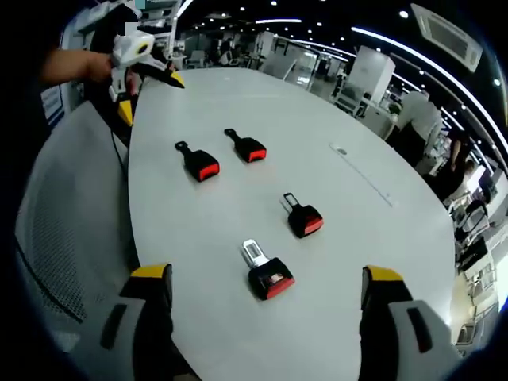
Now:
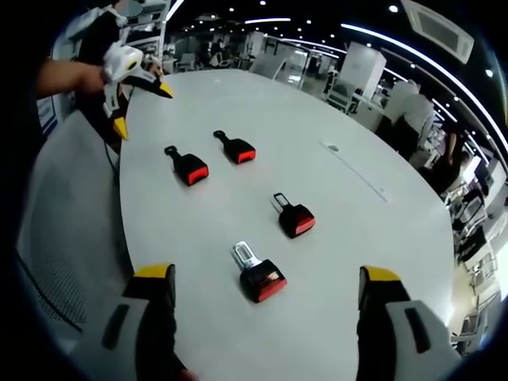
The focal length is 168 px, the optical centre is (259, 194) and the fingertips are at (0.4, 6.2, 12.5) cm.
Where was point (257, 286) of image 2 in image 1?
[266, 284]
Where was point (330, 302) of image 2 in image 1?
[335, 303]
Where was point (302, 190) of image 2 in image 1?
[311, 191]
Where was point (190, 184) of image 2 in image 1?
[201, 180]
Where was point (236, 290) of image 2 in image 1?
[244, 287]
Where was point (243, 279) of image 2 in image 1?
[251, 276]
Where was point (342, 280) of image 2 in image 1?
[347, 281]
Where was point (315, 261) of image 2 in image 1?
[322, 261]
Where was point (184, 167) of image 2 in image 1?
[195, 163]
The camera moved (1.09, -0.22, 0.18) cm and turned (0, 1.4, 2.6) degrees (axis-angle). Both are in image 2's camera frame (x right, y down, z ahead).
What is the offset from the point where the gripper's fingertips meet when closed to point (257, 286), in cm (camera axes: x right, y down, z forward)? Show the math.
Same point in image 1: (266, 284)
Lens distortion: too large to triangulate
Depth by eye ≈ 18.5 cm
Right of the camera ≈ -0.2 cm
Down from the camera ≈ 11.4 cm
Offset = (right, down, depth) − fingertips = (-0.2, 11.4, 18.5) − (0.4, 6.2, 12.5) = (-0.6, 5.2, 6.0) cm
Is that point where the fingertips would close? no
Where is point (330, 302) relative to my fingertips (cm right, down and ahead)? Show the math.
Same point in image 1: (335, 303)
Lens distortion: too large to triangulate
Depth by eye ≈ 19.9 cm
Right of the camera ≈ 10.7 cm
Down from the camera ≈ 16.4 cm
Offset = (right, down, depth) − fingertips = (10.7, 16.4, 19.9) − (0.4, 6.2, 12.5) = (10.3, 10.2, 7.4) cm
Is that point where the fingertips would close? no
